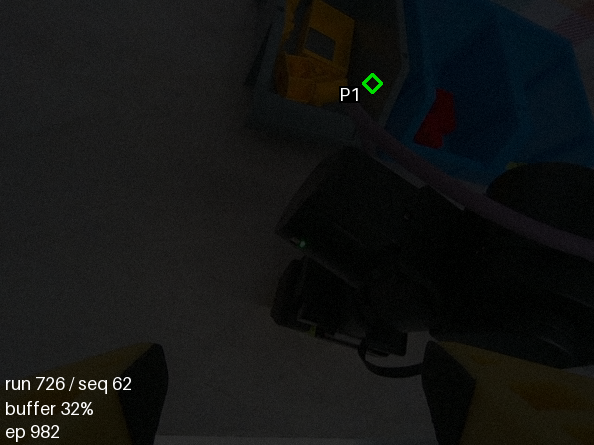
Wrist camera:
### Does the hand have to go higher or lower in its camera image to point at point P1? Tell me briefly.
Up, as the camera sees it.

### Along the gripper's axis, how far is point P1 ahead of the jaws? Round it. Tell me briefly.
40 cm forward.

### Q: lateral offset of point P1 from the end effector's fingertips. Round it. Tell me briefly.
From here, 10 cm right.

